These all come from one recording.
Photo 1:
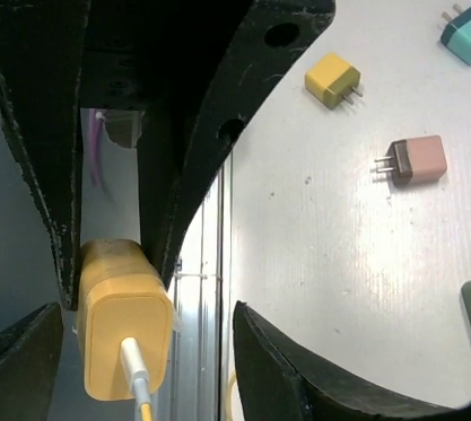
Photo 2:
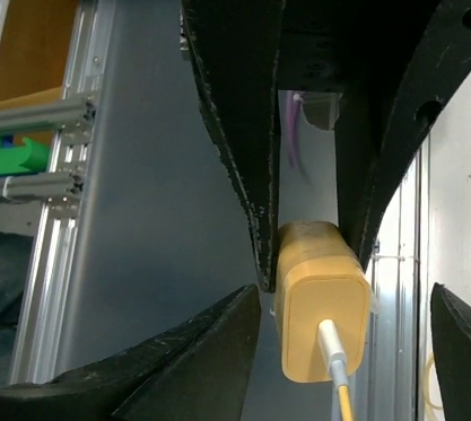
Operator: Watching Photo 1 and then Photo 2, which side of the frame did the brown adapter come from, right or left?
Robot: Left
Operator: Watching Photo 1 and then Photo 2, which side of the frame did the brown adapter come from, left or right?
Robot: Left
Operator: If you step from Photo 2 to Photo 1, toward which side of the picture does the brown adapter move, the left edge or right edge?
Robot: Left edge
